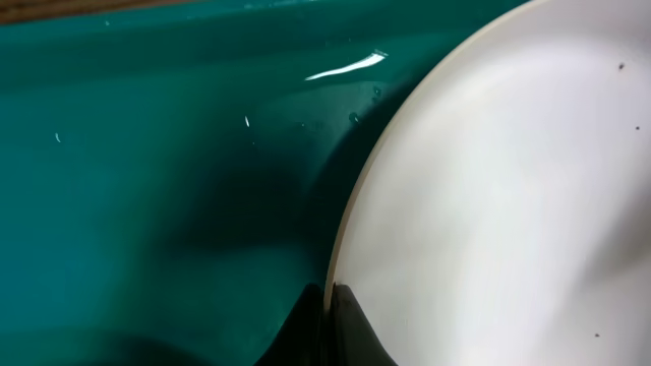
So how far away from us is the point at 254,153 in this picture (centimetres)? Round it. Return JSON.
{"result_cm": 12}
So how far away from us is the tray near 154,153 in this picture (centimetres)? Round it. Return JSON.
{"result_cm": 12}
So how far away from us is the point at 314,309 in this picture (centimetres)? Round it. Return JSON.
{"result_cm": 8}
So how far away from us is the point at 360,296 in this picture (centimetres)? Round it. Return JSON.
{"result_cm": 11}
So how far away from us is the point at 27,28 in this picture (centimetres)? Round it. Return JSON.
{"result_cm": 10}
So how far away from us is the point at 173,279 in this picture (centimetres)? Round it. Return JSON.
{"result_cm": 12}
